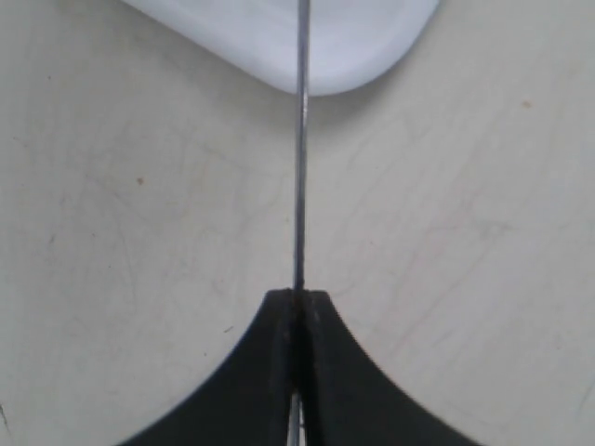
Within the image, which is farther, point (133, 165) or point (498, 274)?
point (133, 165)

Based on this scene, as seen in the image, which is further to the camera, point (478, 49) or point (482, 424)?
point (482, 424)

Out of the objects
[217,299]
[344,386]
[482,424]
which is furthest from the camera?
[217,299]

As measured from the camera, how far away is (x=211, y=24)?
136mm

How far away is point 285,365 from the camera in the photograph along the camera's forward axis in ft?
0.27

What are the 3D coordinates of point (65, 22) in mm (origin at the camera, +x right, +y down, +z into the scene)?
(-80, -62, 161)

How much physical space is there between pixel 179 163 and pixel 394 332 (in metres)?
0.09

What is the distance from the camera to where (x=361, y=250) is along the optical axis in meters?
0.15

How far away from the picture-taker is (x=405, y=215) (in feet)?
0.46

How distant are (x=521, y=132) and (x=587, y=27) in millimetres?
29

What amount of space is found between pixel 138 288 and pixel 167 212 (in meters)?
0.04

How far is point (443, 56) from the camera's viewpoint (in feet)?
0.41

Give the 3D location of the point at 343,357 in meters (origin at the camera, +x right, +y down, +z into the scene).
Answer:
(0.009, 0.028, 0.084)

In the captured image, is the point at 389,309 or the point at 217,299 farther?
the point at 217,299

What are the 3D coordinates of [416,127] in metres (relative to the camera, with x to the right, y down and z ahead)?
(0.035, -0.022, 0.133)

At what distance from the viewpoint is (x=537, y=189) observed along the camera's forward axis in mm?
127

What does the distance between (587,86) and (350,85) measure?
6.0cm

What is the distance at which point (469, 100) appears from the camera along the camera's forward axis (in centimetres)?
12.6

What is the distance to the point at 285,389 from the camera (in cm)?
7.4

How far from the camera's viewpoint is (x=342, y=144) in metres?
0.14

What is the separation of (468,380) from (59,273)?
0.16 metres

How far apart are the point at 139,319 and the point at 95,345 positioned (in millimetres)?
30

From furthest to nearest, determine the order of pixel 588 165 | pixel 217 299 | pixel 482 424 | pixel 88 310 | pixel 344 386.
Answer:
pixel 88 310 > pixel 217 299 > pixel 482 424 > pixel 588 165 > pixel 344 386
